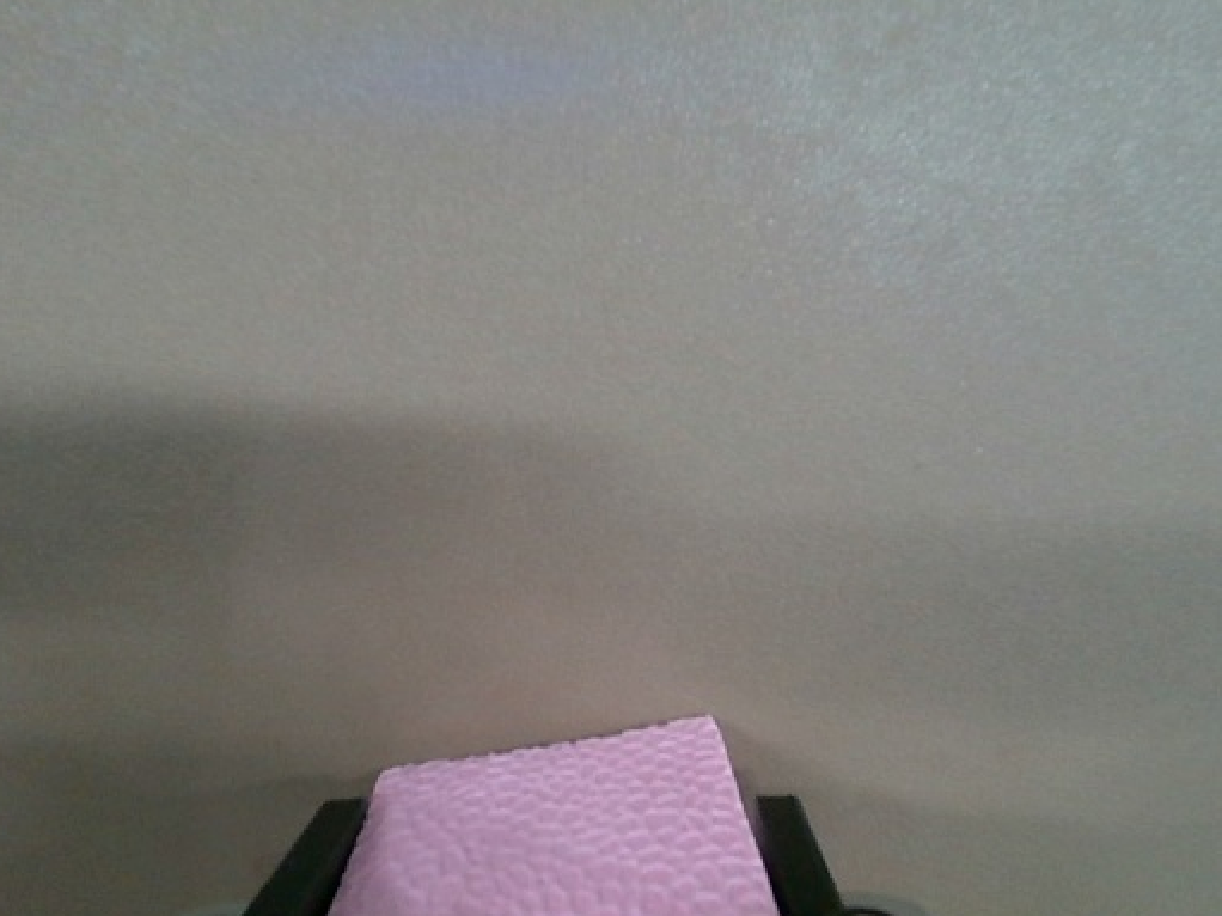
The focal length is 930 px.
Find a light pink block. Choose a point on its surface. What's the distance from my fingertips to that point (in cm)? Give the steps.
Where the fingertips would meet: pixel (564, 831), depth ≈ 16.4 cm
Light pink block: pixel (553, 902), depth ≈ 12.1 cm
Ahead = object depth − fingertip depth = 12.1 − 16.4 = -4.3 cm
Right of the fingertips ≈ 0.1 cm
Down from the fingertips ≈ -0.6 cm
Straight-line distance = √(ahead² + right² + down²) = √((-4.3)² + 0.1² + (-0.6)²) = 4.3 cm
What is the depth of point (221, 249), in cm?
14.0
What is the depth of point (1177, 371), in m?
0.153
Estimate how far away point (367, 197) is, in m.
0.140
